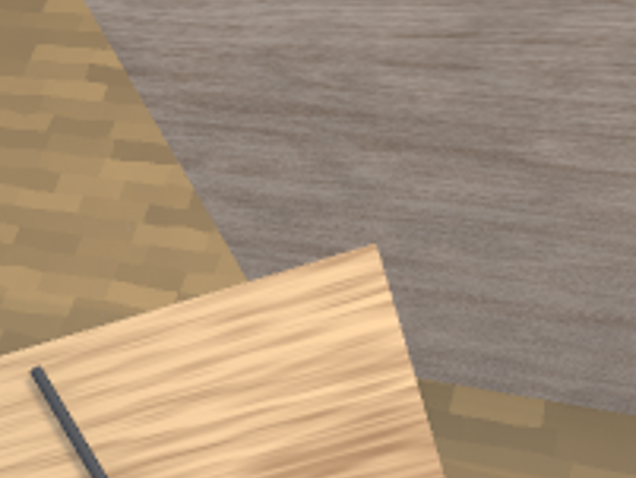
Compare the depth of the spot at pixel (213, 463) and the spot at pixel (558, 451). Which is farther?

Comparing the spot at pixel (213, 463) with the spot at pixel (558, 451), the object at greater depth is the spot at pixel (558, 451).

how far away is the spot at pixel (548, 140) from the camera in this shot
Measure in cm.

In camera coordinates, the spot at pixel (548, 140) has a depth of 83 centimeters.

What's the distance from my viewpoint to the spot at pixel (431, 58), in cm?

Measured from the camera, the spot at pixel (431, 58) is 78 centimeters away.

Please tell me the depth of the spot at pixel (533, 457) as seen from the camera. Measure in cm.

Looking through the camera, the spot at pixel (533, 457) is about 120 centimeters away.

